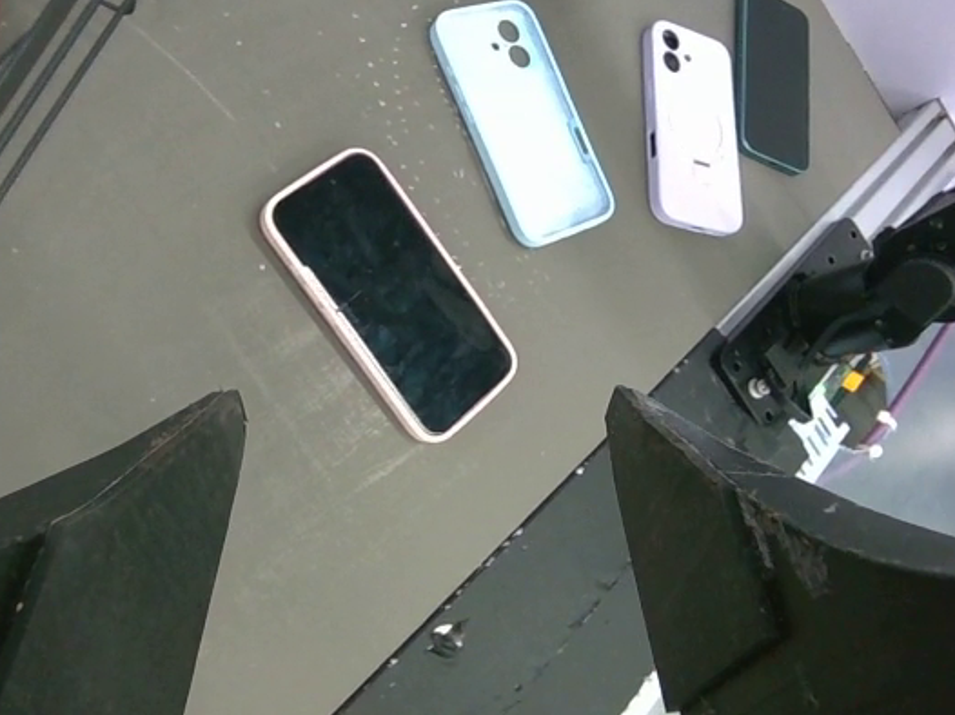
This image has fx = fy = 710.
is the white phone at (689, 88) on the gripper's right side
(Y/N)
Y
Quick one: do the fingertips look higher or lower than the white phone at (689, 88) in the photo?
lower
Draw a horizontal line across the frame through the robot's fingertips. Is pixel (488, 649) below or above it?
below
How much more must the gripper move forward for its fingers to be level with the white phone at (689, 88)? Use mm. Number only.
365
